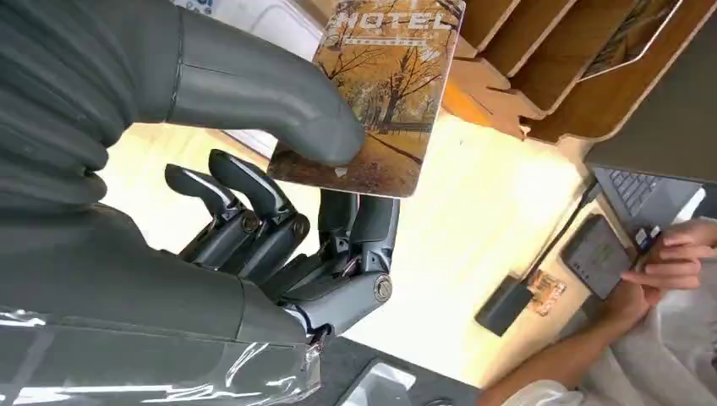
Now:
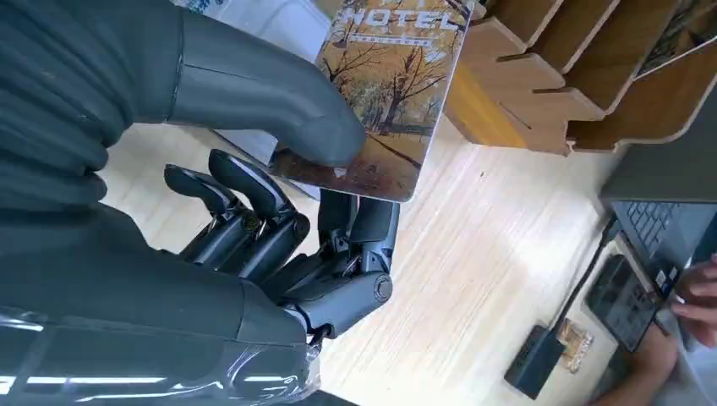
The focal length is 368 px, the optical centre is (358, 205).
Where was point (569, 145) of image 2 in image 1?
[524, 133]
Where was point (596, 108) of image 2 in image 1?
[537, 109]
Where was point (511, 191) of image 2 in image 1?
[493, 156]
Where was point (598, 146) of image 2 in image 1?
[547, 137]
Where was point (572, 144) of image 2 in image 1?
[527, 131]
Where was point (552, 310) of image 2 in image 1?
[526, 262]
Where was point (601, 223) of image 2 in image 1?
[583, 185]
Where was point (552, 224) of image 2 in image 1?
[532, 186]
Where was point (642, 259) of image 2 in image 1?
[621, 218]
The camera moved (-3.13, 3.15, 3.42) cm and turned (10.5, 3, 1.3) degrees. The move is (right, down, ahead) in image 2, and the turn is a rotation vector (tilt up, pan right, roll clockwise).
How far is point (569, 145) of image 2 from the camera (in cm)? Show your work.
In image 1: (524, 133)
Lens distortion: small
Corrected for the turn = (524, 133) rotated by (-10.5, -3, -1.3) degrees = (498, 199)
Shift in x = 498 - 569 = -71 px
Pixels from centre = 498 - 358 = 140 px
Depth = (focal length × move right - pixels from centre × move ahead) / shift = (368 × (-3.13) - 140 × 3.42) / (-71) = (-1151.84 - 478.8) / (-71) = -1630.64 / (-71) = 23.0 cm
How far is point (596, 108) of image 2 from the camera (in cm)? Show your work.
In image 1: (537, 109)
Lens distortion: small
Corrected for the turn = (537, 109) rotated by (-10.5, -3, -1.3) degrees = (507, 176)
Shift in x = 507 - 596 = -89 px
Pixels from centre = 507 - 358 = 149 px
Depth = (focal length × move right - pixels from centre × move ahead) / shift = (368 × (-3.13) - 149 × 3.42) / (-89) = (-1151.84 - 509.58) / (-89) = -1661.42 / (-89) = 18.7 cm
